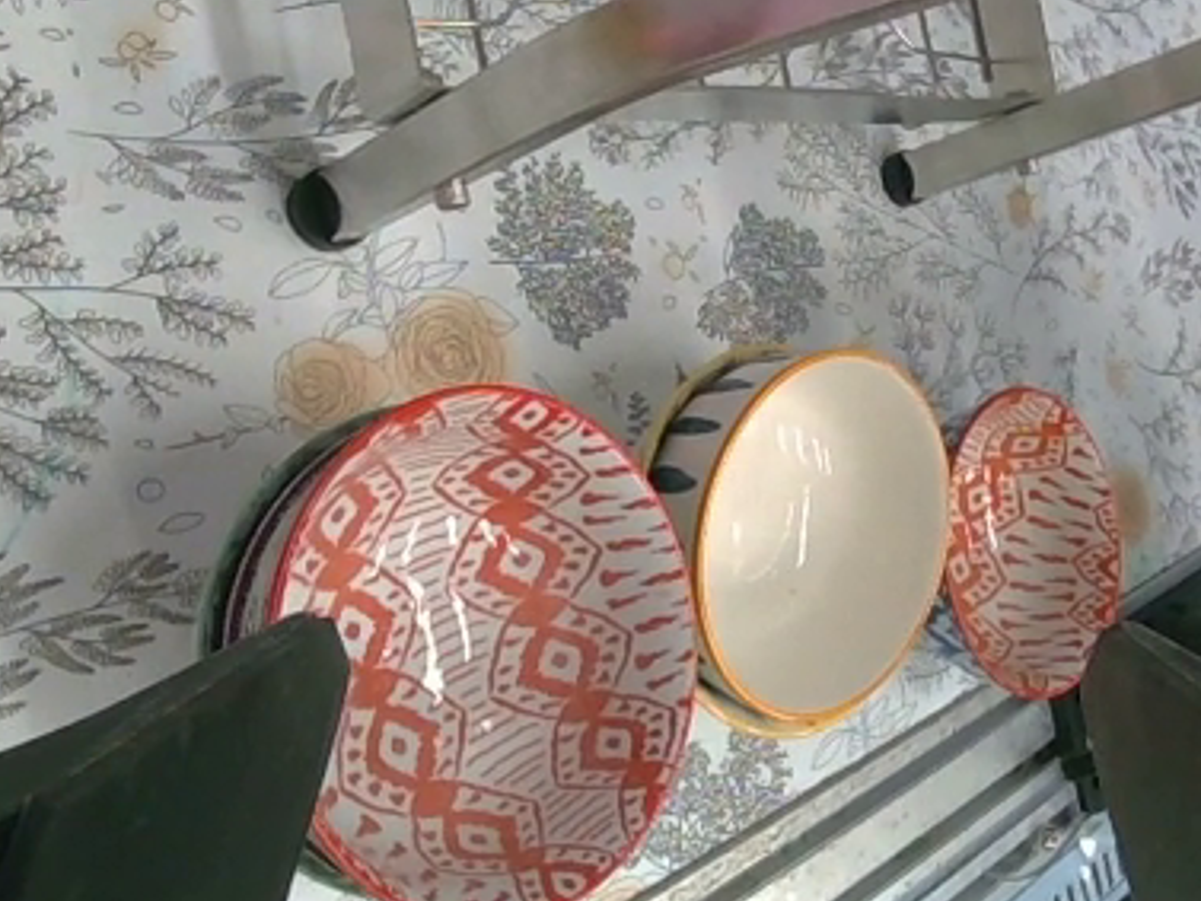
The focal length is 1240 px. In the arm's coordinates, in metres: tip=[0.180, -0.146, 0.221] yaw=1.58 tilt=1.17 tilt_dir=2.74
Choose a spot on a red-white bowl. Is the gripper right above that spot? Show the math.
Red-white bowl: pixel (1030, 581)
Where the gripper would land: (122, 591)
Error right in the image: about 0.352 m
Error up in the image: about 0.007 m
Image right, in the arm's axes = (cos(yaw), sin(yaw)) = (cos(1.58), sin(1.58)) = (-0.009, 1.000)
Image up, in the arm's axes = (-sin(yaw), cos(yaw)) = (-1.000, -0.009)
Move = error right * image right + error up * image up = 0.352 * (-0.009, 1.000) + 0.007 * (-1.000, -0.009) = (-0.010, 0.352) m
Goal = tip + move = (0.180, -0.146) + (-0.010, 0.352) = (0.170, 0.206) m
Length of the move = sqrt((-0.010)^2 + 0.352^2) = 0.352 m
Lined up (within 0.02 m)? 0.352 >= 0.02, so no
